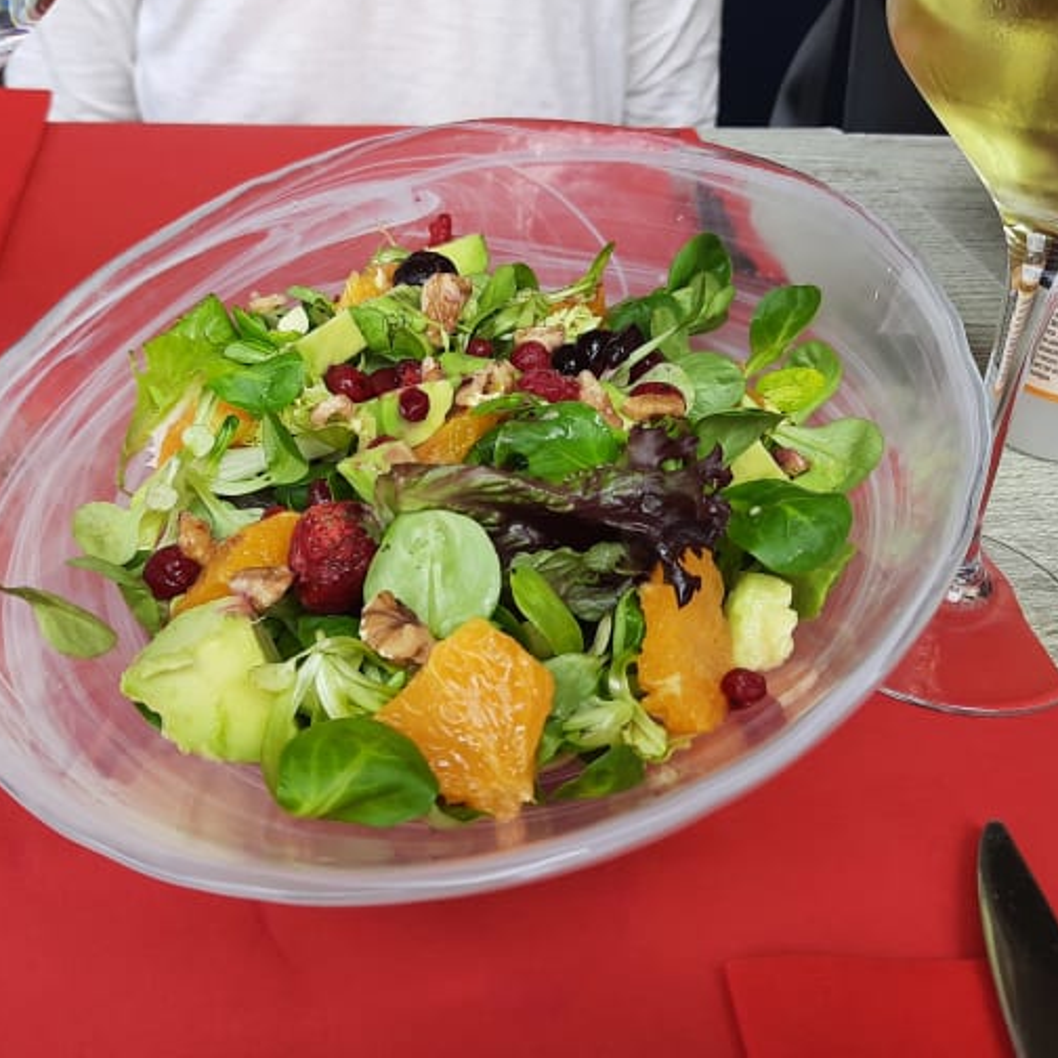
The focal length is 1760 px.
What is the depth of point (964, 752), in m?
0.452
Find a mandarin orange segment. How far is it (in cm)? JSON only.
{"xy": [477, 716], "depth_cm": 38.9}
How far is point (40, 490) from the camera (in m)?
0.476
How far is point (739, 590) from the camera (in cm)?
43.4
